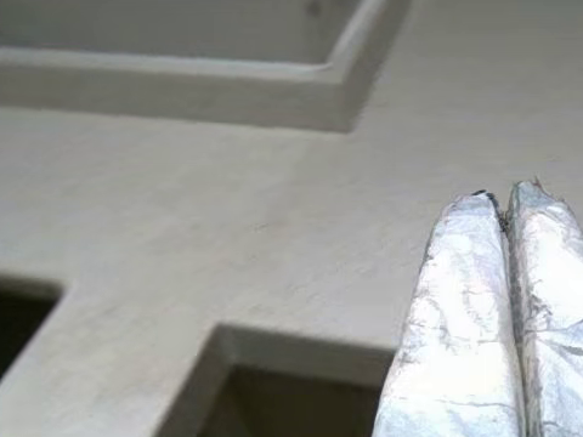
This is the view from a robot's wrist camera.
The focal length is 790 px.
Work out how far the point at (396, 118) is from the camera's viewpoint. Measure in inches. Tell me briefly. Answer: Looks like 21.8 inches.
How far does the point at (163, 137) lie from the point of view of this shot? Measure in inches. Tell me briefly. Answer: 22.9 inches, roughly.
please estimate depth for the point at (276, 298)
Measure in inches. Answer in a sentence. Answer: That's 17.7 inches.
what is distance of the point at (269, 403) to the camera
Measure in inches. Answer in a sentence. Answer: Its depth is about 18.7 inches.
